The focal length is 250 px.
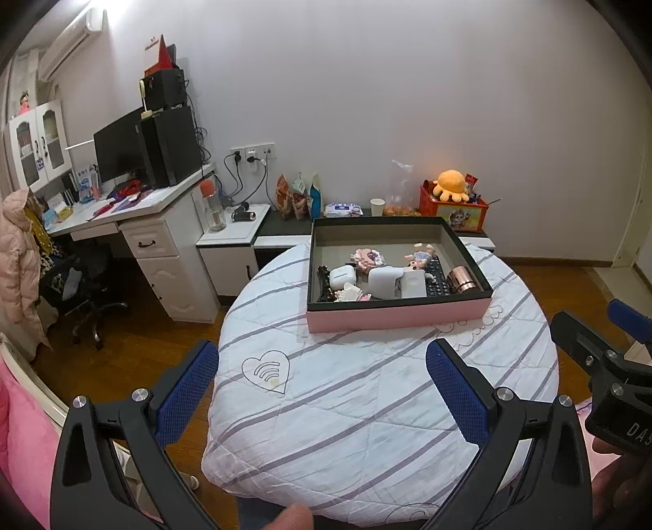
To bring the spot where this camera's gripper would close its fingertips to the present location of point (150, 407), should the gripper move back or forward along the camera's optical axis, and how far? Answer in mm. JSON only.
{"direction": "back", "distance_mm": 73}

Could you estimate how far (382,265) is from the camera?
1.416 feet

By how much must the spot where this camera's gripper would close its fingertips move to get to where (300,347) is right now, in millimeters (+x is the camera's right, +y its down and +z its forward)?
(-26, 75, 207)

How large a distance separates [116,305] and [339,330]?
1747mm

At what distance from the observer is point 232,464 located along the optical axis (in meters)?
0.211

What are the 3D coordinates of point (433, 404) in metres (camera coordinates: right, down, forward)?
(0.139, 0.166, 0.253)

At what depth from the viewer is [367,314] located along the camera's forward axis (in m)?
0.335

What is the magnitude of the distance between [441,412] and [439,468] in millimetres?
73

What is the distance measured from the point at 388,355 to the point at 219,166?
1.346 m

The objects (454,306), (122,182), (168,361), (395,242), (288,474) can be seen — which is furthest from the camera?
(122,182)

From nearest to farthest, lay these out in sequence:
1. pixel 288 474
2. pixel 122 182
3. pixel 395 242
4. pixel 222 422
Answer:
pixel 288 474 → pixel 222 422 → pixel 395 242 → pixel 122 182

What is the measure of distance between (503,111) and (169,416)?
1618 mm

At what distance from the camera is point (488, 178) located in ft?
3.773

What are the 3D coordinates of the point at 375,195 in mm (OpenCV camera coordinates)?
(305, -398, 1306)

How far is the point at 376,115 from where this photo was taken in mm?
1047

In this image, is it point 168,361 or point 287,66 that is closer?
point 287,66

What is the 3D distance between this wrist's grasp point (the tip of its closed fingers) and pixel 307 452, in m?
0.190

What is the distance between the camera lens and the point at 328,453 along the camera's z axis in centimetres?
21.9

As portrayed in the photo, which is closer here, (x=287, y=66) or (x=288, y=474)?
(x=288, y=474)

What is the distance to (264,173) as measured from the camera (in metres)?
1.279

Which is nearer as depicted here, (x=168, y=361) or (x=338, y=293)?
(x=338, y=293)

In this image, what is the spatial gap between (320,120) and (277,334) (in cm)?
110.9

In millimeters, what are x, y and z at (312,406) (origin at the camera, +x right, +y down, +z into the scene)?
(-8, 164, 268)

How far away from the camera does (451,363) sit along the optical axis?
0.277 feet

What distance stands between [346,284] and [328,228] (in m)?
0.179

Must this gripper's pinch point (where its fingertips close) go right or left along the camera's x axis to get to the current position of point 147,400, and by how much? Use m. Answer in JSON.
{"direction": "left", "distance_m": 0.056}

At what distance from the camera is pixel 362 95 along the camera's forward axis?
992 millimetres
